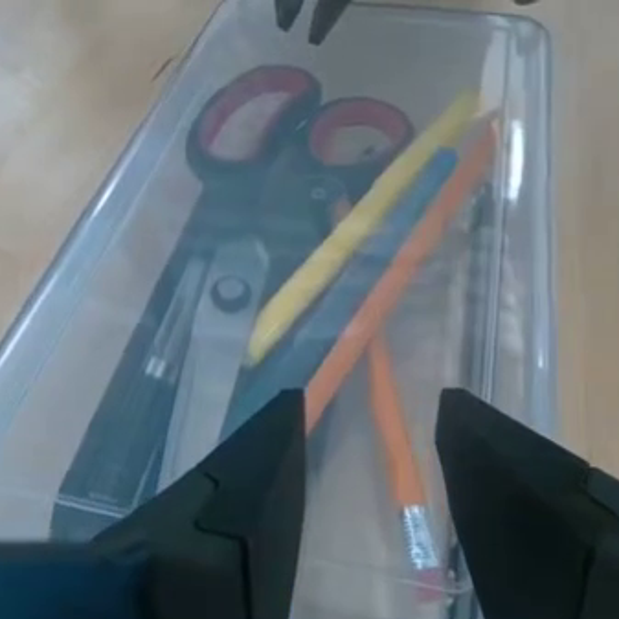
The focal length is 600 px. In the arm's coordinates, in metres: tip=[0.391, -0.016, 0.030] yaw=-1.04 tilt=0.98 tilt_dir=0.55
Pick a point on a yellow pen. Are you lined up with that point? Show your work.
Yellow pen: pixel (351, 228)
Going straight down, the gripper lands at: (373, 512)
Error right in the picture ≈ -0.004 m
Error up in the picture ≈ 0.094 m
Picture right, in the arm's axes = (cos(yaw), sin(yaw)) = (cos(-1.04), sin(-1.04)) = (0.506, -0.862)
Picture up, in the arm's axes = (-sin(yaw), cos(yaw)) = (0.862, 0.506)
Move = error right × picture right + error up × picture up = -0.004 × (0.506, -0.862) + 0.094 × (0.862, 0.506) = (0.079, 0.051) m
Target = tip + move = (0.391, -0.016) + (0.079, 0.051) = (0.470, 0.035) m
Length of the move = √(0.079² + 0.051²) = 0.094 m
Lined up (within 0.02 m)? 0.094 ≥ 0.02, so no
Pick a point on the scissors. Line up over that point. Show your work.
Scissors: pixel (265, 136)
Going straight down, the gripper lands at: (373, 512)
Error right in the picture ≈ -0.035 m
Error up in the picture ≈ 0.141 m
Picture right, in the arm's axes = (cos(yaw), sin(yaw)) = (cos(-1.04), sin(-1.04)) = (0.506, -0.862)
Picture up, in the arm's axes = (-sin(yaw), cos(yaw)) = (0.862, 0.506)
Move = error right × picture right + error up × picture up = -0.035 × (0.506, -0.862) + 0.141 × (0.862, 0.506) = (0.104, 0.102) m
Target = tip + move = (0.391, -0.016) + (0.104, 0.102) = (0.495, 0.086) m
Length of the move = √(0.104² + 0.102²) = 0.146 m
Lined up already (within 0.02 m)? 0.146 ≥ 0.02, so no
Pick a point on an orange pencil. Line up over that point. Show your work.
Orange pencil: pixel (395, 276)
Going straight down, the gripper lands at: (373, 512)
Error right in the picture ≈ 0.009 m
Error up in the picture ≈ 0.073 m
Picture right, in the arm's axes = (cos(yaw), sin(yaw)) = (cos(-1.04), sin(-1.04)) = (0.506, -0.862)
Picture up, in the arm's axes = (-sin(yaw), cos(yaw)) = (0.862, 0.506)
Move = error right × picture right + error up × picture up = 0.009 × (0.506, -0.862) + 0.073 × (0.862, 0.506) = (0.067, 0.029) m
Target = tip + move = (0.391, -0.016) + (0.067, 0.029) = (0.458, 0.013) m
Length of the move = √(0.067² + 0.029²) = 0.073 m
Lined up already (within 0.02 m)? 0.073 ≥ 0.02, so no
